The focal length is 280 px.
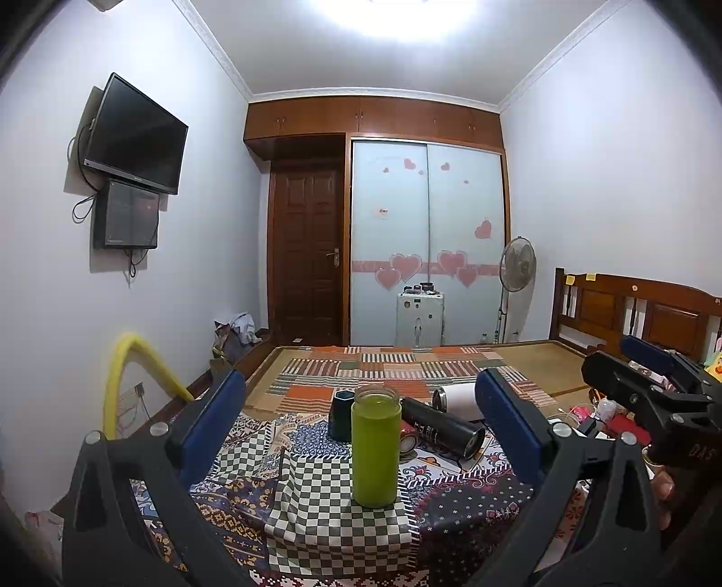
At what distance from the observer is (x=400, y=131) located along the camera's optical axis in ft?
7.207

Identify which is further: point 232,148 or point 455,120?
point 455,120

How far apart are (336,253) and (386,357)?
5.489 ft

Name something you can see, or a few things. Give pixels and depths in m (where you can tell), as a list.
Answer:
- patterned cloth [317, 510]: 0.284 m
- striped quilt [387, 370]: 1.259 m
- yellow tube [113, 383]
- green cup [374, 448]: 0.283 m

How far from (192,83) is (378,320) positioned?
2.382m

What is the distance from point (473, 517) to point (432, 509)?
0.060 m

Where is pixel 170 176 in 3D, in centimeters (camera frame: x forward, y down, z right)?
(111.9, -60.5, -100.3)

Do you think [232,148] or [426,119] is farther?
[426,119]

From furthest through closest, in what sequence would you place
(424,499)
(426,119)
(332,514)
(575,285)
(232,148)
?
(426,119) > (232,148) > (575,285) > (424,499) > (332,514)

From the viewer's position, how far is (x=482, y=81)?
5.713ft

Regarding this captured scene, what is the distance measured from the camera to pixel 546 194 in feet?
5.474

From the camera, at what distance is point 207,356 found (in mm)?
1736

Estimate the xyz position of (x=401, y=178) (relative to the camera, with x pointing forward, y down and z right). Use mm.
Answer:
(2283, -996, 360)

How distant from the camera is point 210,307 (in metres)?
1.820

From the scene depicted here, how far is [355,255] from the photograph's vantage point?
7.763 feet

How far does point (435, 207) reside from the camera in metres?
2.305

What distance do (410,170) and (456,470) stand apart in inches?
93.10

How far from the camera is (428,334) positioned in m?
2.023
